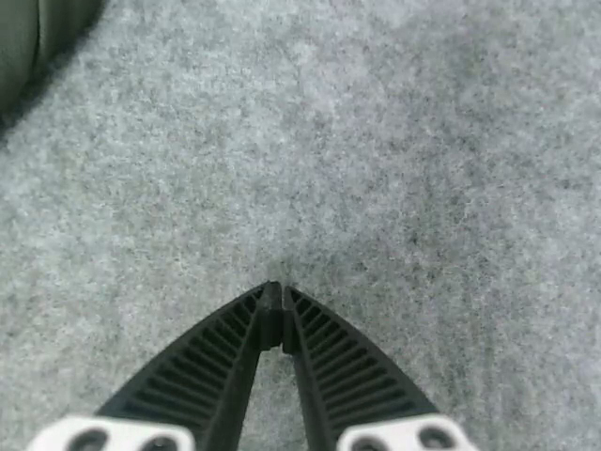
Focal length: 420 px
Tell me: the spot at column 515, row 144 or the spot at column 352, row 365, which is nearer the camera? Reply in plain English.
The nearer one is the spot at column 352, row 365.
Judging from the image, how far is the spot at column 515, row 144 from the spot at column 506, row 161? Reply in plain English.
About 0.7 centimeters apart.
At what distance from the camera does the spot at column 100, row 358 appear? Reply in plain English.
The depth is 13.3 centimeters.
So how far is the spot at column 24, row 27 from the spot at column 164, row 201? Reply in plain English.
It's about 6.5 centimeters.
